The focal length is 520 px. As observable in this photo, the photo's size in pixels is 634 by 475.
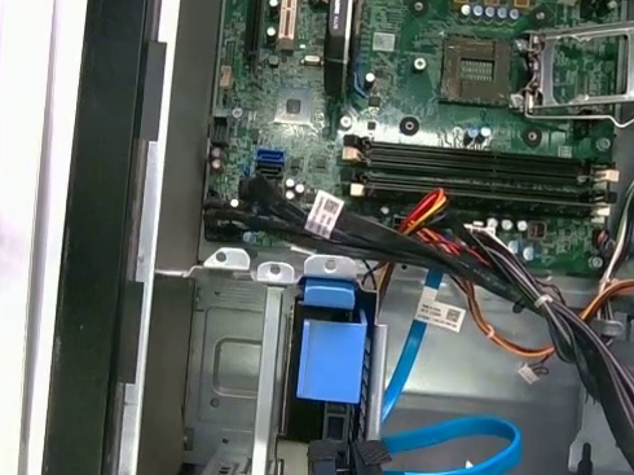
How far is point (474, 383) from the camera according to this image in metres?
0.32

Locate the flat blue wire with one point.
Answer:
(498,429)

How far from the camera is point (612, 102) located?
0.967 ft

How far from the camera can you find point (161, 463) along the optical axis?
0.25 meters

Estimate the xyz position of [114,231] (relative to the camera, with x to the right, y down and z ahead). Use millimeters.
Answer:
(-61, -2, 154)

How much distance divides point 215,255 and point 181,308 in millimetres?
132

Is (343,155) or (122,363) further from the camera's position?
(343,155)

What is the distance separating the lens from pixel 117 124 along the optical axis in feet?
0.52

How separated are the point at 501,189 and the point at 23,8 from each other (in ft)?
1.08

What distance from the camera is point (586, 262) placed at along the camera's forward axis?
0.31 metres

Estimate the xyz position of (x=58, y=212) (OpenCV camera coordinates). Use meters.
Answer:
(-0.169, -0.016, 0.335)

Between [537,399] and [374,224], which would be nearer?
[374,224]

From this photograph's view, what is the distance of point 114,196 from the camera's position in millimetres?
155

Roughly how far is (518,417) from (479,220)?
12.8 cm

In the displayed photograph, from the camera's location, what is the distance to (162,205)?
16.7cm

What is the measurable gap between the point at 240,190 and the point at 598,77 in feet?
0.75

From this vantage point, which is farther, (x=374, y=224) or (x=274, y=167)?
(x=274, y=167)

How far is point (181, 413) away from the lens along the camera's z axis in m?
0.30
